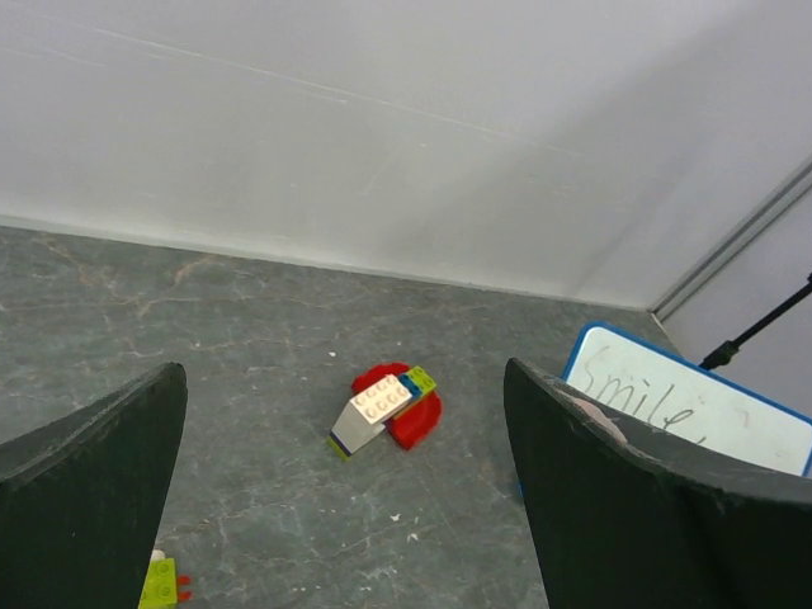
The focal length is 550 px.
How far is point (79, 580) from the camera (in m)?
0.089
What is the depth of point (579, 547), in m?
0.100
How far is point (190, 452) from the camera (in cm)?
51.9
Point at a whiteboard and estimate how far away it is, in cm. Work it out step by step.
Location: (638, 379)
Edges: (573, 349), (811, 460)
Size in pixels = √((811 − 573)² + (460 − 349)²) = 263 px
True size ≈ 29.7 cm
Depth = focal length × true size / size in pixels = 550 × 29.7 / 263 = 62.1 cm
